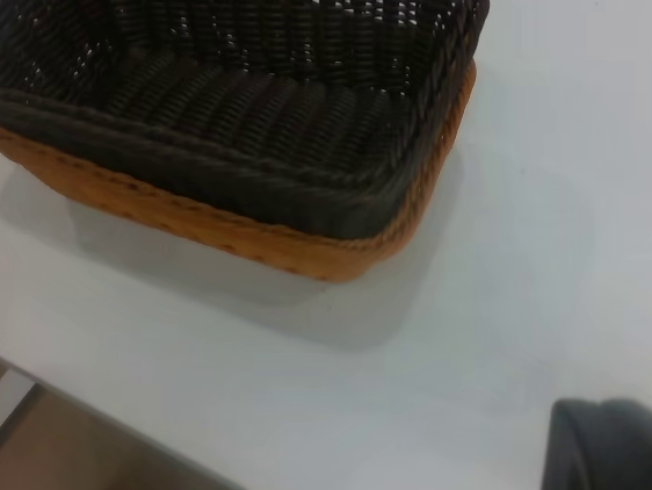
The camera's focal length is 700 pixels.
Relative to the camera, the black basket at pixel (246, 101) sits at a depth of 21 inches.
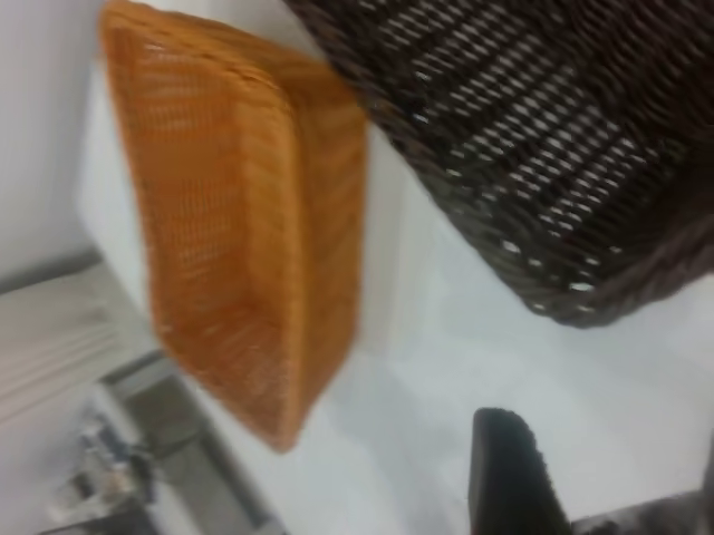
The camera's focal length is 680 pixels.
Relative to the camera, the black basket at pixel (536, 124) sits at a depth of 11 inches.
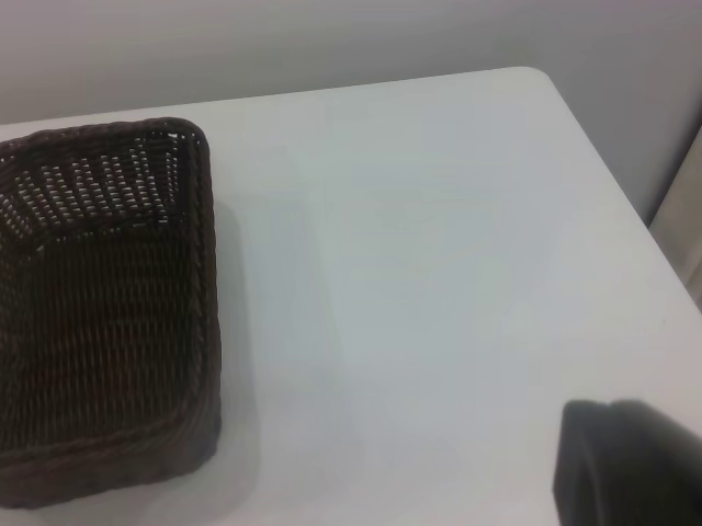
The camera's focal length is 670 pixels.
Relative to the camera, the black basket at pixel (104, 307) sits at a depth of 20 inches.
